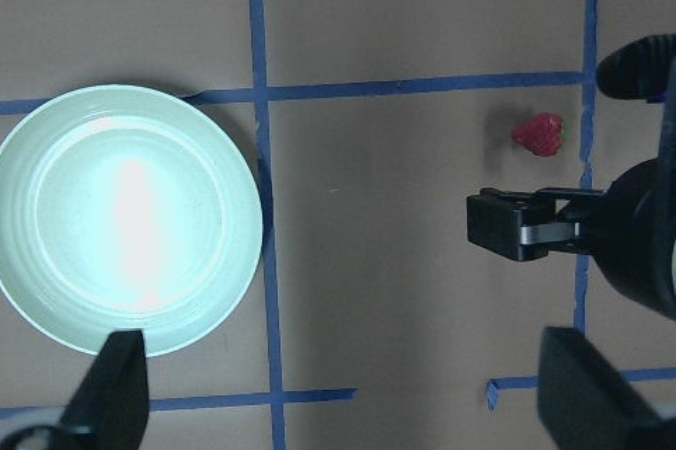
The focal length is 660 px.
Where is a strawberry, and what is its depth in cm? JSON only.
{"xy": [540, 133], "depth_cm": 45.1}
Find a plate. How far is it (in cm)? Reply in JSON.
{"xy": [122, 210], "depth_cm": 47.9}
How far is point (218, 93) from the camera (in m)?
0.470
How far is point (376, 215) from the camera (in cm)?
49.0
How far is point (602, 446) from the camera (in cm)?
11.6
